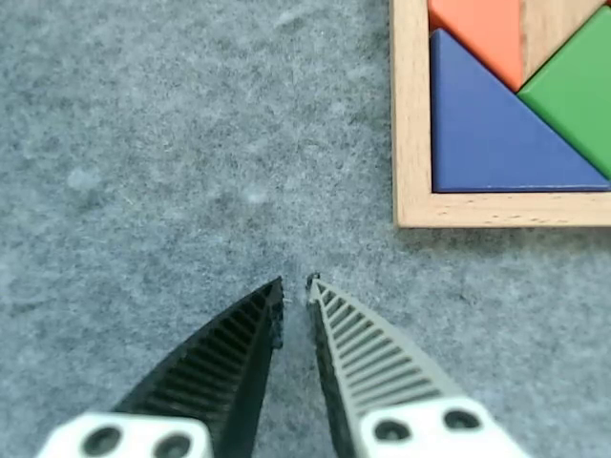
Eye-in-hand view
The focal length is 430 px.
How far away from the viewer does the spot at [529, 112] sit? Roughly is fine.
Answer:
About 12cm.
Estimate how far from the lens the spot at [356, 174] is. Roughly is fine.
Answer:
About 13cm.
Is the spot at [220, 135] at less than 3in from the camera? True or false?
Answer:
False.
